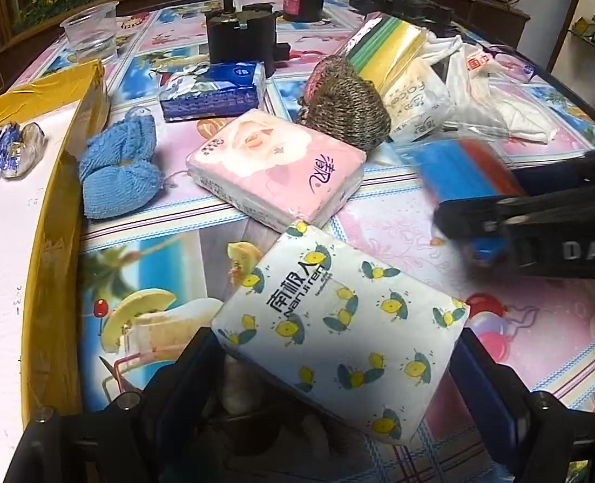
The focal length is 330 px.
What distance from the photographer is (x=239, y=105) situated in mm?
217

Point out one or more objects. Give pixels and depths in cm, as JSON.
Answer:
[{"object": "blurred sponge pack", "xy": [462, 175], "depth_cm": 16.3}, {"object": "yellow-rimmed box", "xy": [52, 212], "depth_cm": 12.0}, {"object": "blue tissue pack", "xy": [214, 91], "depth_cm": 20.8}, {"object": "pink tissue pack", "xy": [278, 169], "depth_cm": 15.1}]

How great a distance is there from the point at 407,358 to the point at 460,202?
0.086m

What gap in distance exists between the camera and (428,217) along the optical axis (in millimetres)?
170

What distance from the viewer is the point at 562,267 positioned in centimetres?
7.6

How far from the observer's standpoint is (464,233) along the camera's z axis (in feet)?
0.468

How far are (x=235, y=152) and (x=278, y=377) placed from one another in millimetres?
109

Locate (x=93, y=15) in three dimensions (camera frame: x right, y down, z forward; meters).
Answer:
(-0.248, -0.258, 0.265)

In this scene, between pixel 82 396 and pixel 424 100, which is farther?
pixel 424 100

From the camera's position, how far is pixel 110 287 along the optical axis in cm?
14.0

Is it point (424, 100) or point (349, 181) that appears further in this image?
point (424, 100)

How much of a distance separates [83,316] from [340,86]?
0.581 feet

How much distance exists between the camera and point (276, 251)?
11.6 centimetres

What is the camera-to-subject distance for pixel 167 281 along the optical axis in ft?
0.470

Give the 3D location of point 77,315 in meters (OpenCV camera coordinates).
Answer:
(-0.105, 0.034, 0.130)

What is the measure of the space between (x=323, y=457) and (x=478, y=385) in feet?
0.192

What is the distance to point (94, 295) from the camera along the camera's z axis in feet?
0.449

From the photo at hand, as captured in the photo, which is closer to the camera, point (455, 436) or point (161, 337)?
point (455, 436)
